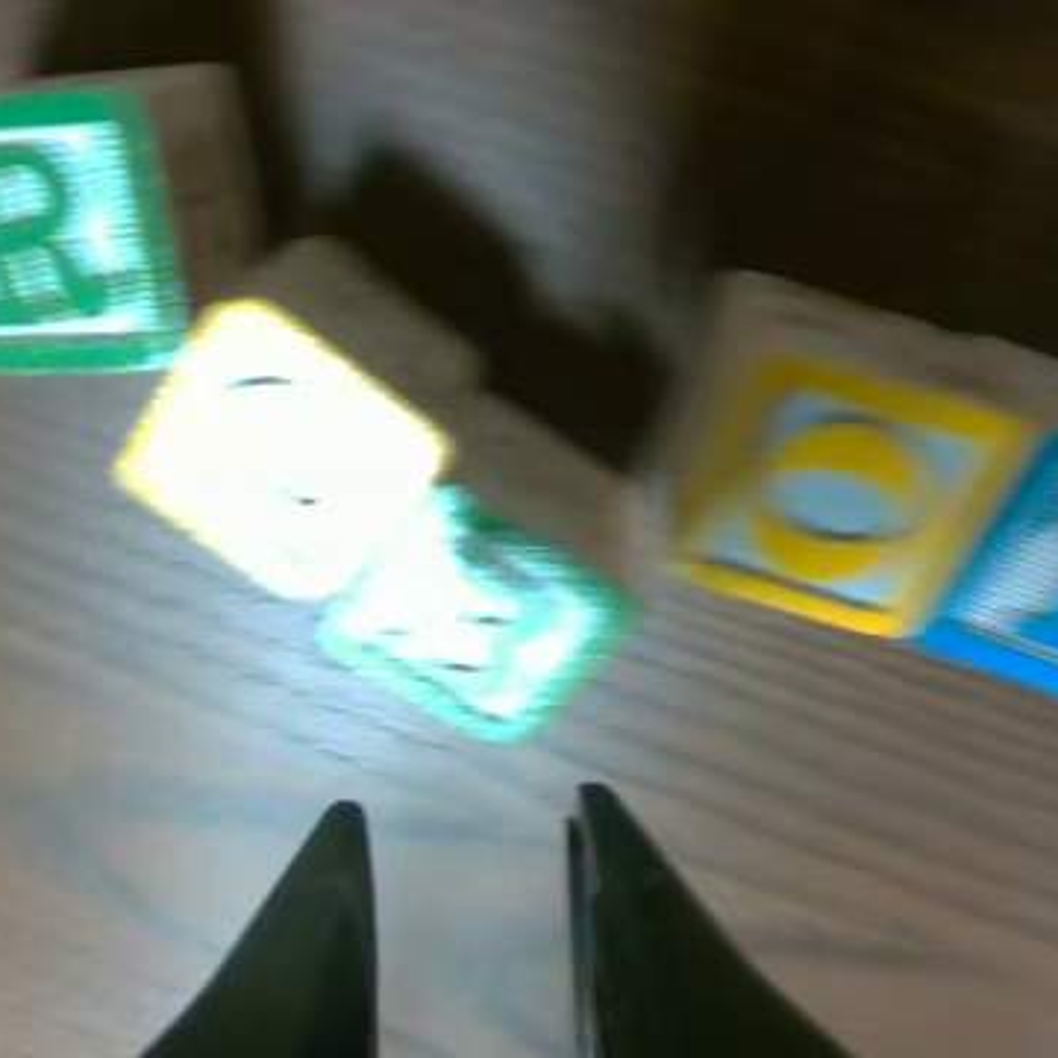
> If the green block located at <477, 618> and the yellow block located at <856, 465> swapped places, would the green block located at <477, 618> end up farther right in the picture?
yes
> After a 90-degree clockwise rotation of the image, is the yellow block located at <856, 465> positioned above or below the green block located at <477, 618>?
below
